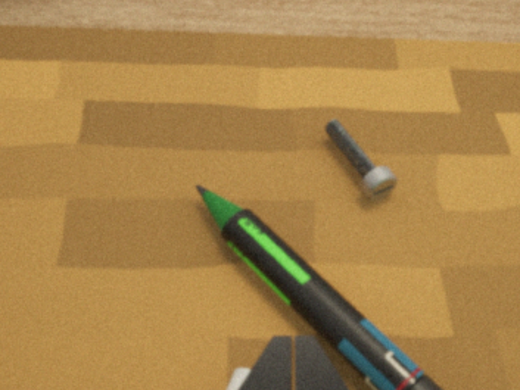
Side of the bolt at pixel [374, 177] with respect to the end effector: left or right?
right

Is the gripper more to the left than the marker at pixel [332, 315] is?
Yes.

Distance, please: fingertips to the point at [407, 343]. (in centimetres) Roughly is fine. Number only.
7

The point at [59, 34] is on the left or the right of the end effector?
left

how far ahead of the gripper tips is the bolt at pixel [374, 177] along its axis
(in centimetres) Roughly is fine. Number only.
9

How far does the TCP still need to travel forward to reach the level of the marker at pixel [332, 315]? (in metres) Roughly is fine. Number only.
0.04

